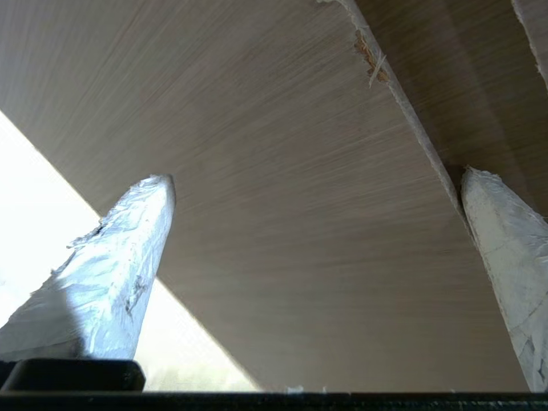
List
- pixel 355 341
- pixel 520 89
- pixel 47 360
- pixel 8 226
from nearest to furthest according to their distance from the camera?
pixel 47 360 → pixel 520 89 → pixel 355 341 → pixel 8 226

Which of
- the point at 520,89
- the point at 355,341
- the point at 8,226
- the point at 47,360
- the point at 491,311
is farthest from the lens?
the point at 8,226

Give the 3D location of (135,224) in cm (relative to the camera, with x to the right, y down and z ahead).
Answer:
(-3.8, 0.5, 10.1)

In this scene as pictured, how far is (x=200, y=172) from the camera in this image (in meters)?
0.184

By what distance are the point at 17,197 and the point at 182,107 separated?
32.1 cm

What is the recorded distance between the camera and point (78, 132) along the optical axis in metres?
0.208

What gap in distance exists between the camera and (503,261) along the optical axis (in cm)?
9.5

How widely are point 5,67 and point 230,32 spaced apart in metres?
0.146

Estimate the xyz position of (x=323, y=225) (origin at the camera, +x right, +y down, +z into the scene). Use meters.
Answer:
(0.023, 0.009, 0.168)

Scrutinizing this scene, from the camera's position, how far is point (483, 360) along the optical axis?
17.1 cm

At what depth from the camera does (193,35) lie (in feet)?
0.459

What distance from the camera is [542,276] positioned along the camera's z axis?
0.079m

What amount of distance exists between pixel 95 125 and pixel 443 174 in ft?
0.570

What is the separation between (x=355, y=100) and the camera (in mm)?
125

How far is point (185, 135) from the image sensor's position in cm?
17.4

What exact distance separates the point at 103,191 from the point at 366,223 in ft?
0.542

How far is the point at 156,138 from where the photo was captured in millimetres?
184

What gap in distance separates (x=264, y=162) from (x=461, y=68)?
0.277 ft

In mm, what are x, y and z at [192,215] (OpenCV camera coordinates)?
(-45, 6, 209)

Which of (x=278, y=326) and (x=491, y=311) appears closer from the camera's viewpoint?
(x=491, y=311)

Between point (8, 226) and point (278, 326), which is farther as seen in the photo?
point (8, 226)

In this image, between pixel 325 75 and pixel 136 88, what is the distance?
0.302ft
